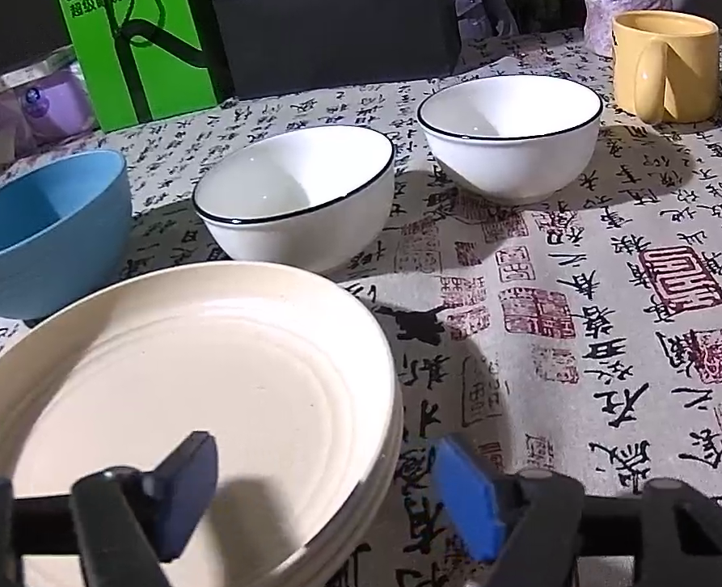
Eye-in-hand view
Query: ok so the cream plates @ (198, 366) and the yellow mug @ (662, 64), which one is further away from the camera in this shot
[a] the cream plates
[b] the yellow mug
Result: b
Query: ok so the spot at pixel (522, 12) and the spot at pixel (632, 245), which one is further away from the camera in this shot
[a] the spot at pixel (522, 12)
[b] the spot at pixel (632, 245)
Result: a
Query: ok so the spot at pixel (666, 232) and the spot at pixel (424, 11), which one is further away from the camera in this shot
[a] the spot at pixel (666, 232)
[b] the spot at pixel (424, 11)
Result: b
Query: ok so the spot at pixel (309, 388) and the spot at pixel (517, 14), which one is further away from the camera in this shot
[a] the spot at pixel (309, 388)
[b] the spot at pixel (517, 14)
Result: b
